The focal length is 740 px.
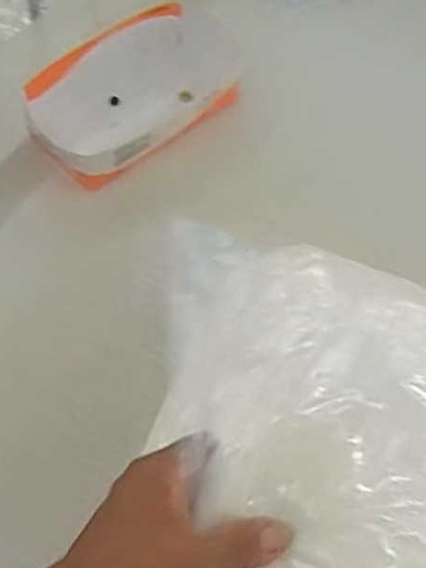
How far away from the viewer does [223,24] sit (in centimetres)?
81.1

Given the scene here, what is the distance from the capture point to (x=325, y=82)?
2.697ft

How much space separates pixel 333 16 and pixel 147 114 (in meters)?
0.256

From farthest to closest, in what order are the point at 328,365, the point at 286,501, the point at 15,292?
the point at 15,292 > the point at 328,365 > the point at 286,501

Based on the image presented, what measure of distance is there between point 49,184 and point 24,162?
0.033 metres

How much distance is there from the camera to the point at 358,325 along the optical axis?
1.642 ft

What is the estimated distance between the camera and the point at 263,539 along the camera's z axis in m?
0.414

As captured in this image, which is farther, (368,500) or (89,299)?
(89,299)

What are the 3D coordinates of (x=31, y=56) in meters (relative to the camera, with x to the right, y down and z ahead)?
(-0.200, -0.251, 0.787)

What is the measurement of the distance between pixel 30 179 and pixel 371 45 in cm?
41.5

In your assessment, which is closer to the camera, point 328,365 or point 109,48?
point 328,365

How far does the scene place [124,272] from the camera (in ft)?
2.313

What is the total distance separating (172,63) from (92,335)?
11.99 inches

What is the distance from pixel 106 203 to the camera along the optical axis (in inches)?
27.98

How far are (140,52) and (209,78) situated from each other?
0.258ft

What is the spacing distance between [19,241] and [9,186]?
2.25 inches

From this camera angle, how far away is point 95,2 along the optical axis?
0.834m

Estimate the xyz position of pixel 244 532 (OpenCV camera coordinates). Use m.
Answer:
(0.016, 0.130, 0.410)

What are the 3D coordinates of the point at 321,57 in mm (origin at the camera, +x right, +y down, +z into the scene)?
(123, -254, 823)

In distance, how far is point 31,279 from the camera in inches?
26.69

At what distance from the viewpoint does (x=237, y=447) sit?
16.94 inches

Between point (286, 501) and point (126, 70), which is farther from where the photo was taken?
point (126, 70)

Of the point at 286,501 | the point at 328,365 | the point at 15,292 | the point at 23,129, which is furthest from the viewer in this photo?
the point at 23,129
